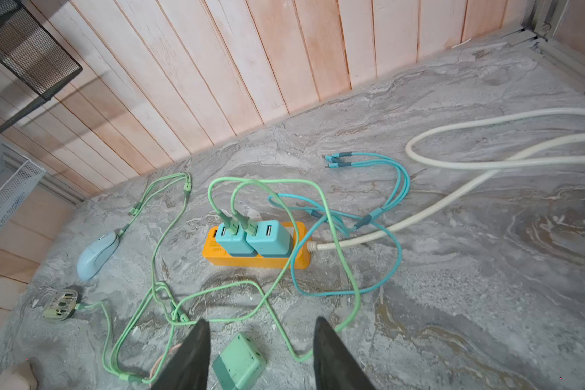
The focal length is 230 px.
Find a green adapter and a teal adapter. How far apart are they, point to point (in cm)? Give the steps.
Green adapter: at (239, 364), depth ≈ 24.3 cm
Teal adapter: at (273, 241), depth ≈ 24.9 cm
Gap in the image plane ≈ 12.7 cm
Depth gap = 24.9 − 24.3 = 0.6 cm
Total distance = √(gap in the image plane² + depth gap²) = √(12.7² + 0.6²) = 12.7 cm
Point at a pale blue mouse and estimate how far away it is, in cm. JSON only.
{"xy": [100, 249], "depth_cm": 49.5}
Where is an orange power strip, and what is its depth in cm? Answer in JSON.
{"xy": [213, 252], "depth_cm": 34.0}
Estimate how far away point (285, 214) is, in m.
0.360
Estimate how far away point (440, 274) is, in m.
0.231
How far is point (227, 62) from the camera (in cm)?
45.5
